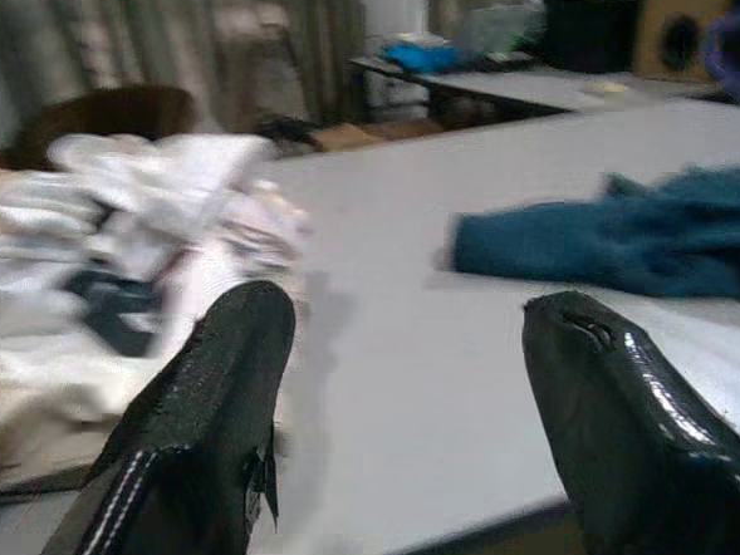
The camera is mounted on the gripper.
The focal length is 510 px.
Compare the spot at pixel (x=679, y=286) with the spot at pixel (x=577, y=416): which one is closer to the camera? the spot at pixel (x=577, y=416)
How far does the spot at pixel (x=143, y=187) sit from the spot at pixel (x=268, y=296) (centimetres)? about 26.7 centimetres
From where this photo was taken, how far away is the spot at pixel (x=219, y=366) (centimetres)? about 6.9 centimetres
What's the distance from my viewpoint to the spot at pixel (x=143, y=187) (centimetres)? about 32.0 centimetres
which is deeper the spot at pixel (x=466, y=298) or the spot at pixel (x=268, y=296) the spot at pixel (x=466, y=298)
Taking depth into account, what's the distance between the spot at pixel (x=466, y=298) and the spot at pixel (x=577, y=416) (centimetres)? about 32.9 centimetres
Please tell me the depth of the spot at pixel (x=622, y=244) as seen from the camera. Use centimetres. about 39.5 centimetres
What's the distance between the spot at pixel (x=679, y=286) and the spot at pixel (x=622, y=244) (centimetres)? about 5.0 centimetres
